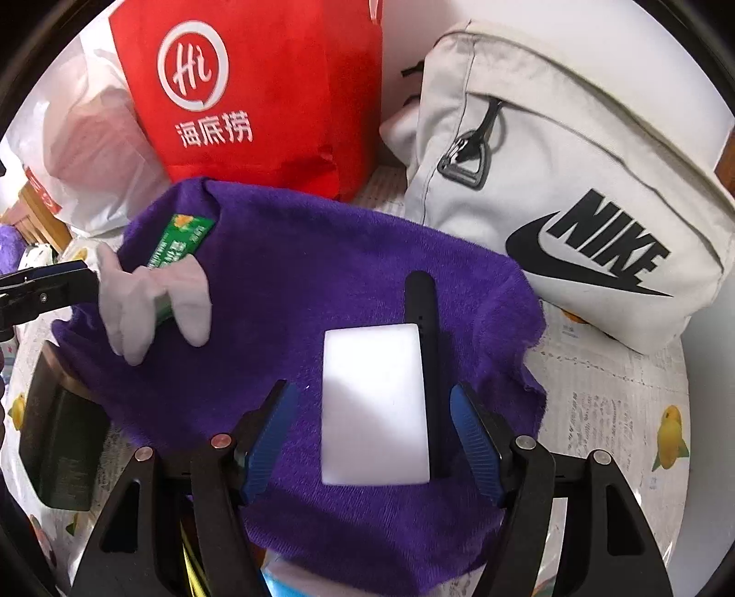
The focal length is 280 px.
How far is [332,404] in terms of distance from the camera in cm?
12.8

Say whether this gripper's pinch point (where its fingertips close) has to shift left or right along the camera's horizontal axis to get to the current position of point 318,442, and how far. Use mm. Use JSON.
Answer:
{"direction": "left", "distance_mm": 32}

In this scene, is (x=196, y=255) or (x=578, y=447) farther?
(x=196, y=255)

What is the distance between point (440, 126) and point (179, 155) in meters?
0.247

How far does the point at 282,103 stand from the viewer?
0.475 feet

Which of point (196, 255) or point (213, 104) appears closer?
point (213, 104)

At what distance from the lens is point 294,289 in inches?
7.69

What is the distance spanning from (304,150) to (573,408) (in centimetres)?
26.6

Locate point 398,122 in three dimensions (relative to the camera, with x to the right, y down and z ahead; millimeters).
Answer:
(19, -148, 184)

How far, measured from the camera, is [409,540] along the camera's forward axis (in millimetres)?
110

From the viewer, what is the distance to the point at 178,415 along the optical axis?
147mm

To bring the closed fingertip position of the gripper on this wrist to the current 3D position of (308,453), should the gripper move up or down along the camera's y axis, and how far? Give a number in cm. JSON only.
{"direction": "down", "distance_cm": 4.3}

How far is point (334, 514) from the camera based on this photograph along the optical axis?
124 mm

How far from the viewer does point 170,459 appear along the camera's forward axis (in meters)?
0.064

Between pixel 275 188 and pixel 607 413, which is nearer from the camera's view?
pixel 607 413

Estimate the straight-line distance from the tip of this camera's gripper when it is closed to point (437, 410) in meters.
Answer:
0.047

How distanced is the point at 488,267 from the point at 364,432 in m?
0.127

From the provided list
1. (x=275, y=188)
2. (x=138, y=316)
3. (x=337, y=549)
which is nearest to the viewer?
(x=337, y=549)

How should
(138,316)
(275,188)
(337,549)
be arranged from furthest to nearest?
(275,188), (138,316), (337,549)

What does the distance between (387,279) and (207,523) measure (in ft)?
0.586

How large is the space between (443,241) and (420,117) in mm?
96

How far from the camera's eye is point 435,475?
0.430 ft

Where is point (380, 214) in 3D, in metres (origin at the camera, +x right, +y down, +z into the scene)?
(0.005, -0.068, 0.188)

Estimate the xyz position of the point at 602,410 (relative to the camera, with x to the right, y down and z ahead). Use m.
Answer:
(0.172, 0.074, 0.150)

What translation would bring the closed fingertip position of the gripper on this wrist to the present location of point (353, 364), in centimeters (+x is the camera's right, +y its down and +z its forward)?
(-1.1, -1.1, 0.7)

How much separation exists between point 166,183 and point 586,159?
1.362 feet

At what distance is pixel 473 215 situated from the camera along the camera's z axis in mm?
169
